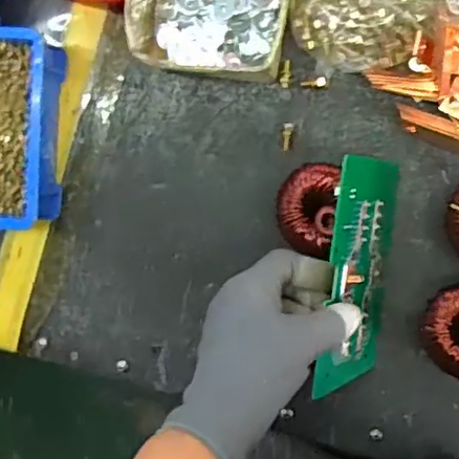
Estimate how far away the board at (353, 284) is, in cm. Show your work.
Opposite edges: (368, 156), (339, 389)
Actual size ≈ 17.6 cm
Size in pixels = √((368 - 339)² + (389 - 156)²) = 235 px
Focal length ≈ 620 px
Distance = focal length × actual size / size in pixels = 620 × 17.6 / 235 = 46.4 cm
